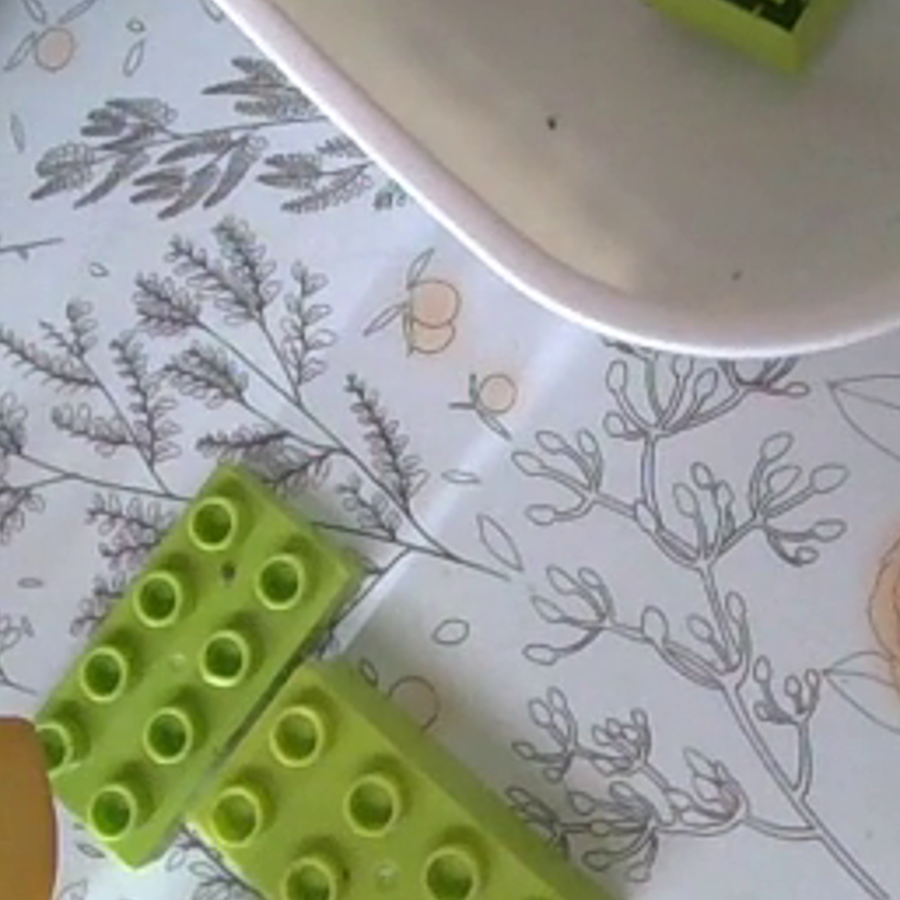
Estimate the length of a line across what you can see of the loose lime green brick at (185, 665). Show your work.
Physical span ≈ 6.5 cm
Edges: (74, 815), (299, 512)
Span in the image = √((299 - 74)² + (815 - 512)²) = 377 px
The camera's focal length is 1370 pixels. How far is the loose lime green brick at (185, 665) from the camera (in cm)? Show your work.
Depth = focal length × physical span / span in the image = 1370 × 6.5 / 377 = 23.6 cm
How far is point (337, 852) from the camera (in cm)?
21.2
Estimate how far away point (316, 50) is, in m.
0.191
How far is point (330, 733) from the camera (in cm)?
21.5
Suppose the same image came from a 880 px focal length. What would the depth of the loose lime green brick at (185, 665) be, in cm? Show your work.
Depth = focal length × physical span / span in the image = 880 × 6.5 / 377 = 15.2 cm
